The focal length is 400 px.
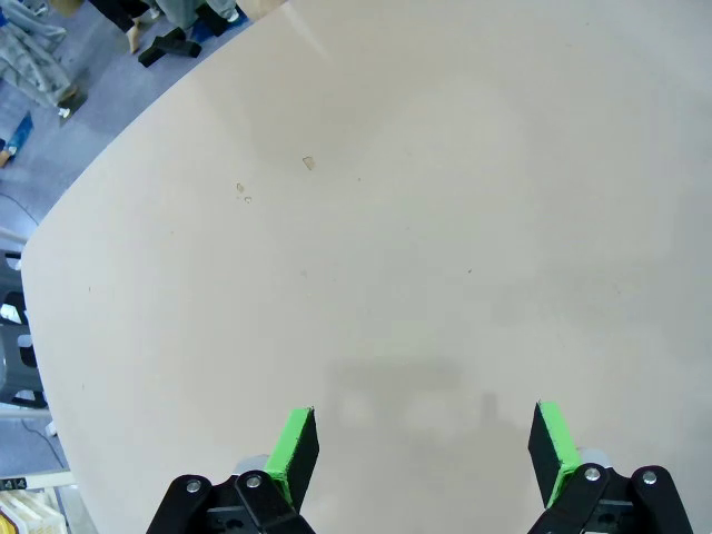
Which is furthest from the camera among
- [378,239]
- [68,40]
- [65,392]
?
[68,40]

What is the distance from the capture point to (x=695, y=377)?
18.2 cm

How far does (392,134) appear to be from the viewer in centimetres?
27.1

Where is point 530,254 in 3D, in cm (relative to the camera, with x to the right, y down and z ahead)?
(10.7, -1.1, 23.0)

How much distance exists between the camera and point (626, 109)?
226mm

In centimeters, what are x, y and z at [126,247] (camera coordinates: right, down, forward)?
(-20.6, -2.2, 32.3)

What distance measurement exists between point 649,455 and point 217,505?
24.5 centimetres

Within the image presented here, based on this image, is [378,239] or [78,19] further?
[78,19]

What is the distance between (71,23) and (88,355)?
359.3 cm

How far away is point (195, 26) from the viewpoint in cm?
168.4

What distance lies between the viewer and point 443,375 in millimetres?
231

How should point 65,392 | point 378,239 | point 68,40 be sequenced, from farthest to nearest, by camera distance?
point 68,40 → point 65,392 → point 378,239

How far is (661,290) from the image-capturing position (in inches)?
7.90

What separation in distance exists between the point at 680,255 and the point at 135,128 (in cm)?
48.4

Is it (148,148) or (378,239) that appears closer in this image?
(378,239)

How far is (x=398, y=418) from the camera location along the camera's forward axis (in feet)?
0.766

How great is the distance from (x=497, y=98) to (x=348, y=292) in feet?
0.562

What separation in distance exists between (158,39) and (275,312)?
199.6cm

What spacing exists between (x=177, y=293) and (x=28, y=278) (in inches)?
10.48

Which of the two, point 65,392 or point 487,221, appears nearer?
point 487,221

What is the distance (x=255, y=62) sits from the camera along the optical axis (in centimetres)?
32.3

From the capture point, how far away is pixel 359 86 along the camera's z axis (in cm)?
28.6

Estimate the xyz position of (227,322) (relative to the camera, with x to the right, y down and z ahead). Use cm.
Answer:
(-9.2, 3.6, 27.9)
